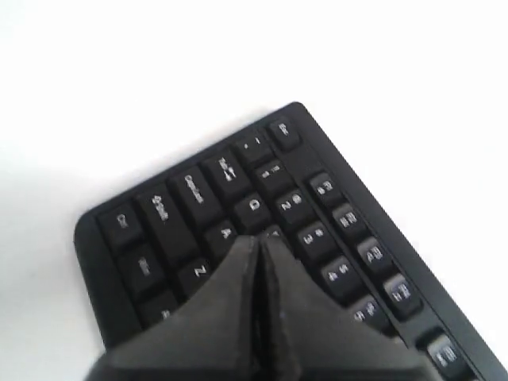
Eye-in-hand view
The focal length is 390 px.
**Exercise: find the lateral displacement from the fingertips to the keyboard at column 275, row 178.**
Right 0.4 inches

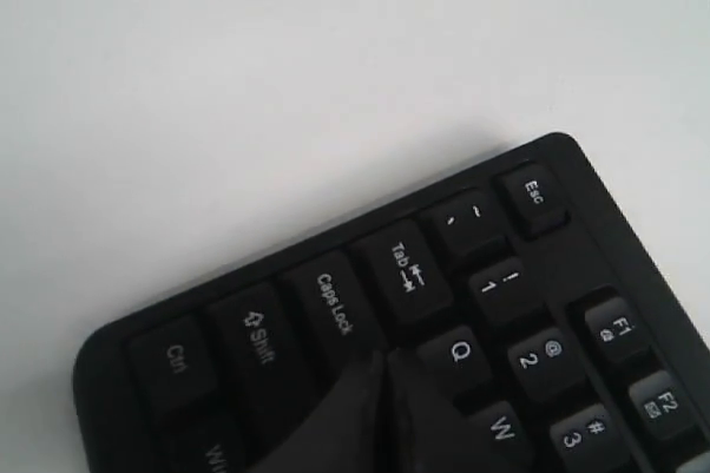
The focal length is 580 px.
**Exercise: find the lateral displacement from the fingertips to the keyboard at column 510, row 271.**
Right 1.2 inches

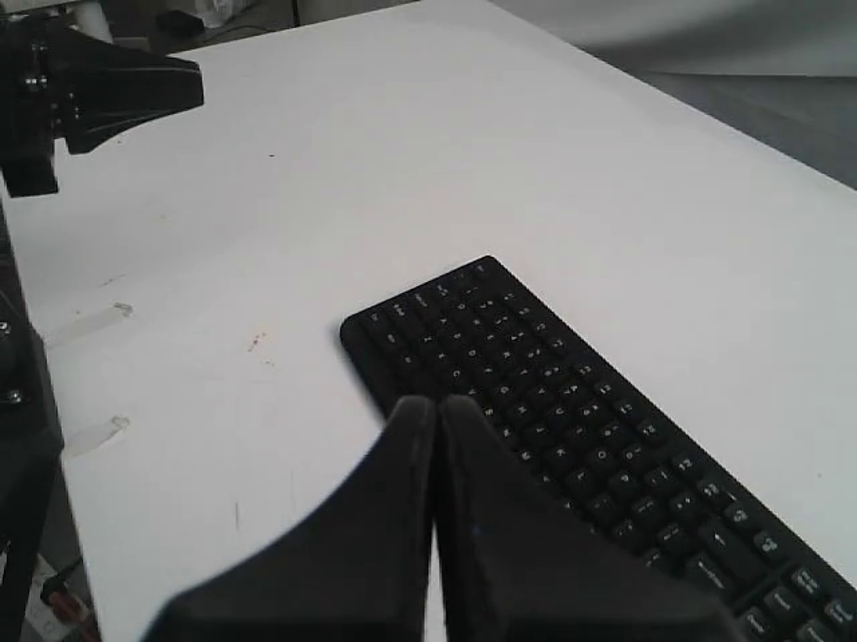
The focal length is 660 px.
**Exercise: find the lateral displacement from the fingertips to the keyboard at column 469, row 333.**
Right 1.2 inches

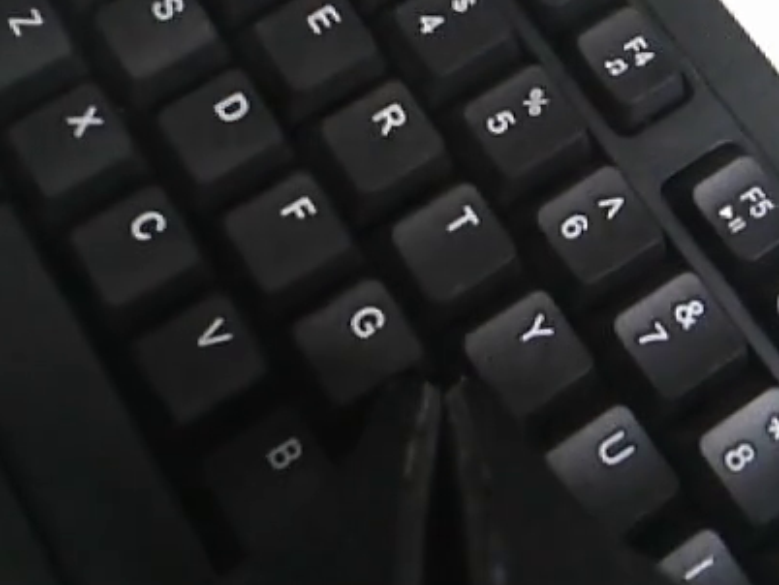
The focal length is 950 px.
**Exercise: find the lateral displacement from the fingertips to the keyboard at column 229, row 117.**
Left 1.2 inches

